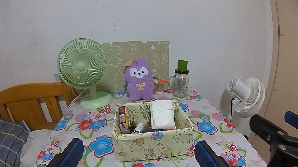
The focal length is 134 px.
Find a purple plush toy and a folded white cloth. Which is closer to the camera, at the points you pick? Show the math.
Purple plush toy: pixel (139, 79), depth ≈ 63.9 cm
Folded white cloth: pixel (162, 115), depth ≈ 38.3 cm
Compare the depths: 38.3 < 63.9
Answer: folded white cloth
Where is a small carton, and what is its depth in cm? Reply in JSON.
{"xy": [123, 115], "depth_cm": 36.5}
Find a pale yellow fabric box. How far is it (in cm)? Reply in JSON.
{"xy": [152, 144], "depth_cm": 30.0}
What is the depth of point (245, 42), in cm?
69.2
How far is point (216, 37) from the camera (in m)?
0.675
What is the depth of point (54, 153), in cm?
34.5
